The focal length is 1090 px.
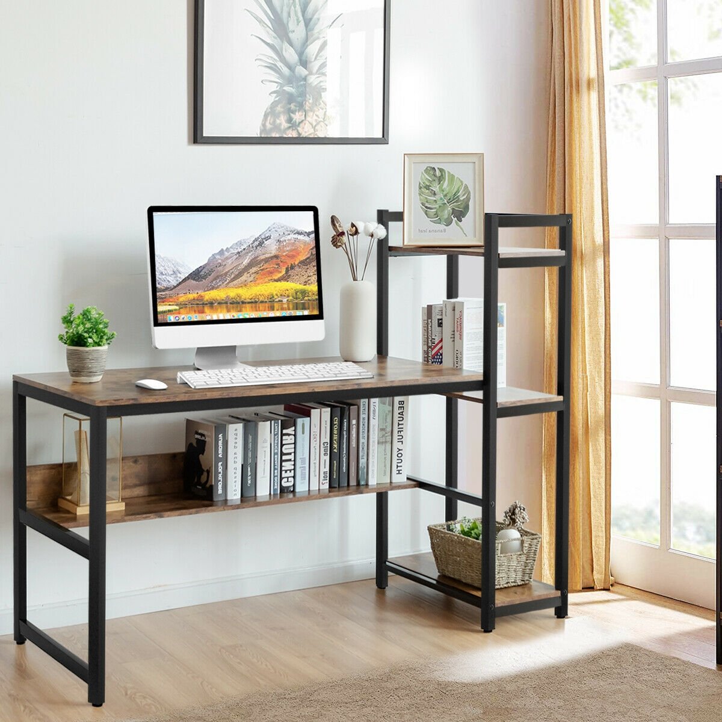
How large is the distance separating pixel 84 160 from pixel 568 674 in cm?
189

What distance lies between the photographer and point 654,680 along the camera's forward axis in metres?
2.73

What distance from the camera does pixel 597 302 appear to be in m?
3.58

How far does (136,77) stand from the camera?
309 cm

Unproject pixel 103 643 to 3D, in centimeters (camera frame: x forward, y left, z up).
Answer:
(258, 61, -67)

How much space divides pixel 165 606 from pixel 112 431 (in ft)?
2.05

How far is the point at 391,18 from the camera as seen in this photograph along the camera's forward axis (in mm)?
3484

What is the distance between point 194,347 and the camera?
3.09 meters

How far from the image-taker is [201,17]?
313 cm

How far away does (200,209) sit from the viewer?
2.99 metres

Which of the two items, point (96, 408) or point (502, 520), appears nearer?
point (96, 408)

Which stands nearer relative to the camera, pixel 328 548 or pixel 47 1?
pixel 47 1

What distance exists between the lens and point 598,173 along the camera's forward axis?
356 cm

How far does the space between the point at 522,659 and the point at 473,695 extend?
297 mm

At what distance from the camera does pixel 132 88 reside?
308cm

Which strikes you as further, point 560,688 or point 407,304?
point 407,304

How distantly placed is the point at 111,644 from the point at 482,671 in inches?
39.4

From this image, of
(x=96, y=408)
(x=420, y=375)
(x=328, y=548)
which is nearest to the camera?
(x=96, y=408)

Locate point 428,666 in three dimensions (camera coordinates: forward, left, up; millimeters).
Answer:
(2809, -173, -789)

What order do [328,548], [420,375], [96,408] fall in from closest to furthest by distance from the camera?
[96,408], [420,375], [328,548]

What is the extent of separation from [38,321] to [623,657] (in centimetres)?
182

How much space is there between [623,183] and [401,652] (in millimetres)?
1744

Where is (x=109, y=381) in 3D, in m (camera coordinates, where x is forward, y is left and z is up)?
(2.80, 0.65, -0.05)
